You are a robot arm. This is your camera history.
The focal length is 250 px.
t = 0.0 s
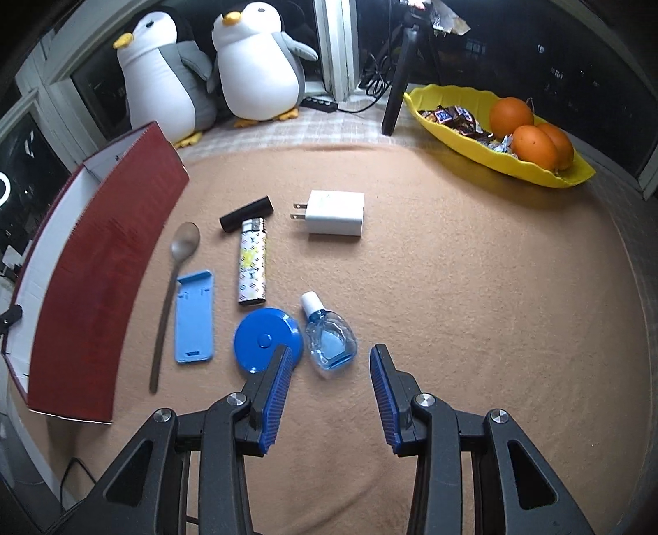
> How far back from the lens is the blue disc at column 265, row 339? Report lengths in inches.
Approx. 6.6 in.
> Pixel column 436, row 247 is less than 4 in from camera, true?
No.
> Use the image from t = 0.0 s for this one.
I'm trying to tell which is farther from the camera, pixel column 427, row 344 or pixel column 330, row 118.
Pixel column 330, row 118.
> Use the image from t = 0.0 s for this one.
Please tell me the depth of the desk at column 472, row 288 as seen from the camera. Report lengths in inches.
Approx. 7.3 in.
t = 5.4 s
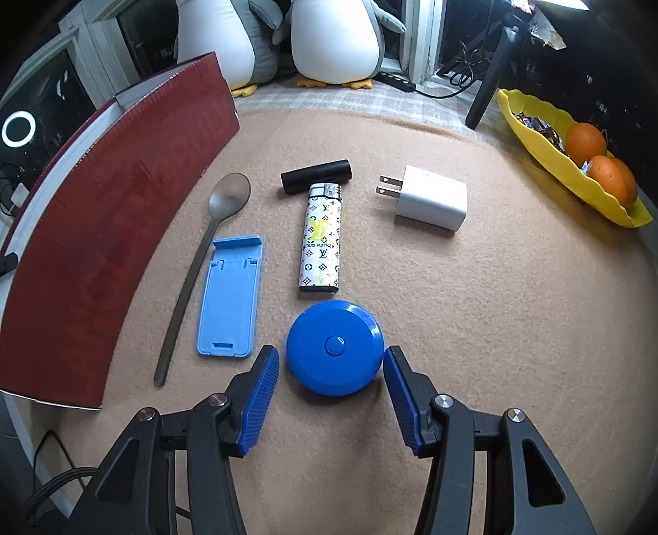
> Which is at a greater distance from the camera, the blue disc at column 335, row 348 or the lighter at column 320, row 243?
The lighter.
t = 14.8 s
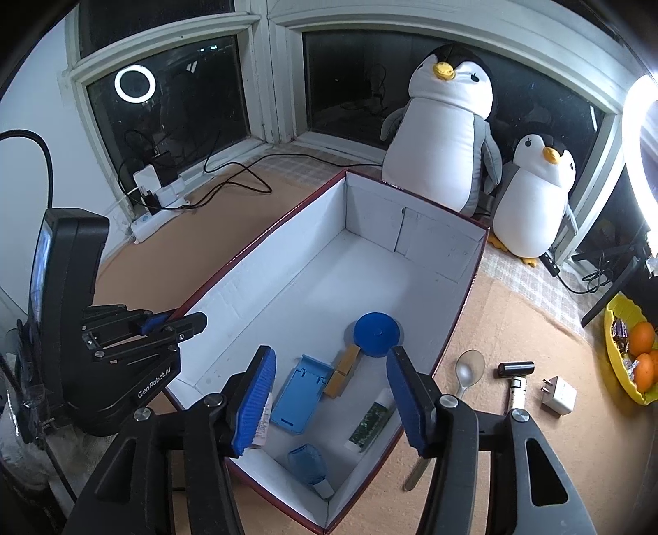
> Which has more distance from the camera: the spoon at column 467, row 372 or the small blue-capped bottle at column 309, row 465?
The spoon.
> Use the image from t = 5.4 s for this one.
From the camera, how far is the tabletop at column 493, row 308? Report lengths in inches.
Approx. 5.5 in.
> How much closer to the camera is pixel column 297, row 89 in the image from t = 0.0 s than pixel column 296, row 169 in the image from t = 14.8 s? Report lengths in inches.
8.4 in.
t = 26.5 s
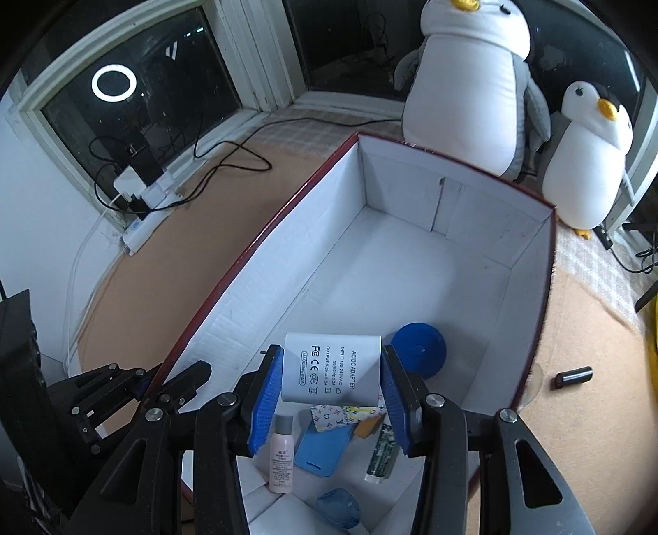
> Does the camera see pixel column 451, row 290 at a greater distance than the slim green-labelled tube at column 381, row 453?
Yes.
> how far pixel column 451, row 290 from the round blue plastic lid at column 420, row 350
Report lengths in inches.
Approx. 2.9 in.
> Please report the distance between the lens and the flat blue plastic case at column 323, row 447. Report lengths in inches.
Approx. 7.1 in.
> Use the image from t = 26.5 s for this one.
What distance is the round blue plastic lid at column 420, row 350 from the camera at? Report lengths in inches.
Approx. 7.8 in.
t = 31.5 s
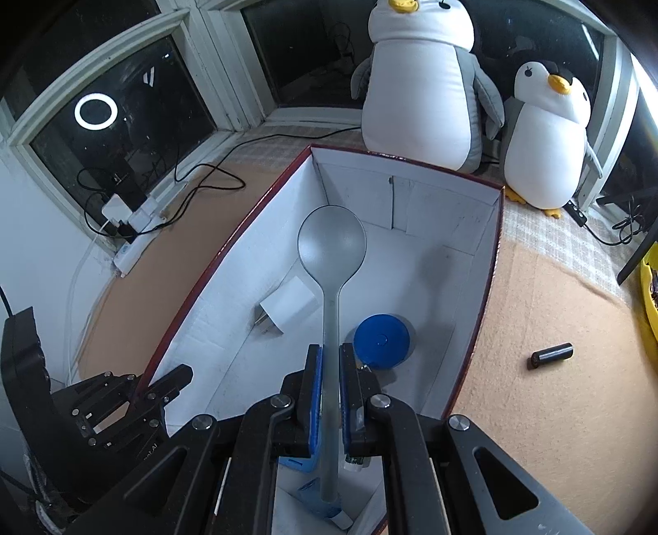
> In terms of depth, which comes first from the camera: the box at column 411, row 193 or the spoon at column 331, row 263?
The spoon.
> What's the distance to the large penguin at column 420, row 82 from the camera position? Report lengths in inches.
Approx. 8.1 in.
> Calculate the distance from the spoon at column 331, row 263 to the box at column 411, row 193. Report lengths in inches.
Approx. 5.6 in.
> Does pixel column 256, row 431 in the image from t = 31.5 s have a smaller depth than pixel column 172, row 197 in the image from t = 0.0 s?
Yes.
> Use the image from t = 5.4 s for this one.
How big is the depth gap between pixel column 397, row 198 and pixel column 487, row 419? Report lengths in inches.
Approx. 4.4 in.
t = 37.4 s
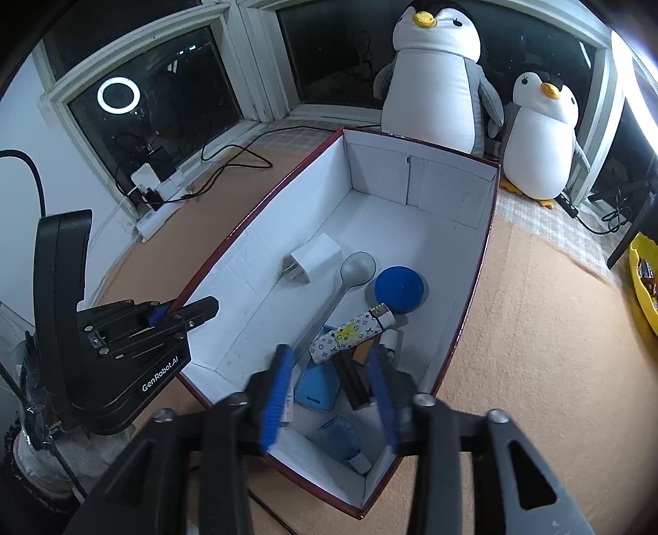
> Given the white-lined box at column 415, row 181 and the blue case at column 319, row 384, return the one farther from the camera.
The white-lined box.
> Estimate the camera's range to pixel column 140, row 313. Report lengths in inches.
Approx. 6.2 in.
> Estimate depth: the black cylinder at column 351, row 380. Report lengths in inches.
Approx. 8.1 in.
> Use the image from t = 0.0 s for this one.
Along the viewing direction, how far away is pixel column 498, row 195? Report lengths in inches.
Approx. 9.0 in.
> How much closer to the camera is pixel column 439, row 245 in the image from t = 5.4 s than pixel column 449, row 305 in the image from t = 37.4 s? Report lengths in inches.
3.2 in.
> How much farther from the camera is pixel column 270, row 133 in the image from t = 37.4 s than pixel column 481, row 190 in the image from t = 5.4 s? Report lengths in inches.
13.3 in.
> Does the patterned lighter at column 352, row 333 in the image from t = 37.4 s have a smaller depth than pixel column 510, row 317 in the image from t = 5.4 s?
No.
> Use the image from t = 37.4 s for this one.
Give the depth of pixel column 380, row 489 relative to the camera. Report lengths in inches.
Approx. 3.7 in.
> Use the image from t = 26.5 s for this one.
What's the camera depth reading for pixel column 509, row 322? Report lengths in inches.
Approx. 6.5 in.
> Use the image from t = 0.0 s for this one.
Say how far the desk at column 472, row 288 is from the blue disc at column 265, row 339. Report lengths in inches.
Approx. 6.5 in.
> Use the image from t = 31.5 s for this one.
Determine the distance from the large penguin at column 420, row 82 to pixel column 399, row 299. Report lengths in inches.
Approx. 9.8 in.
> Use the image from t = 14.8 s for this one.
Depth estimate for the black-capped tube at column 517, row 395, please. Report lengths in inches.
Approx. 8.4 in.
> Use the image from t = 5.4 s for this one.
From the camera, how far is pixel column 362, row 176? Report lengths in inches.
Approx. 7.4 in.
